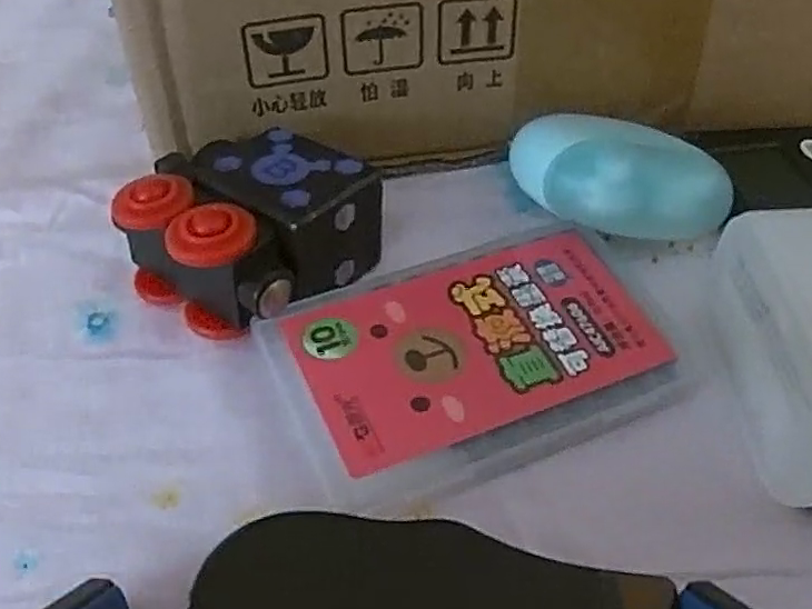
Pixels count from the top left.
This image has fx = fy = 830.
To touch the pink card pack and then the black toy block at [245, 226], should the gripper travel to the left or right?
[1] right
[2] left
[2] left
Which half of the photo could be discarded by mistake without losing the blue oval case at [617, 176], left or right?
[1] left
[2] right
[1] left
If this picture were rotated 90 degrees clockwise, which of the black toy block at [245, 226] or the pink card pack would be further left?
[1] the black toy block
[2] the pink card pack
[2] the pink card pack
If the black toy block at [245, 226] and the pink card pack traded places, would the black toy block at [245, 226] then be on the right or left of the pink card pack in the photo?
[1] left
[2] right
[2] right
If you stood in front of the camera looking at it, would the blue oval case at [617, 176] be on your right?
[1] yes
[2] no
[2] no
